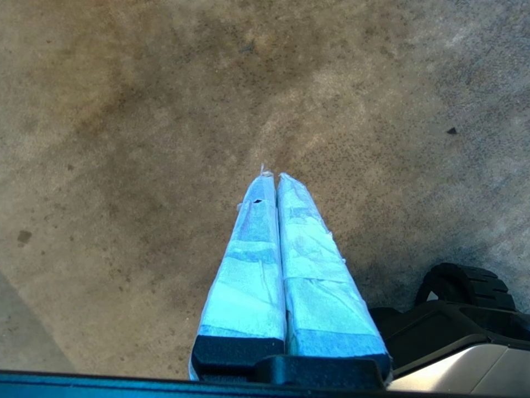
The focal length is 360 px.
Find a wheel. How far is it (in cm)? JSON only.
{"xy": [460, 283], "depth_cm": 47.3}
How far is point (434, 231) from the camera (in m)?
0.551
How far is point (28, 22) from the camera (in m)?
0.486
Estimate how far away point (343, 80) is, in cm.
50.2
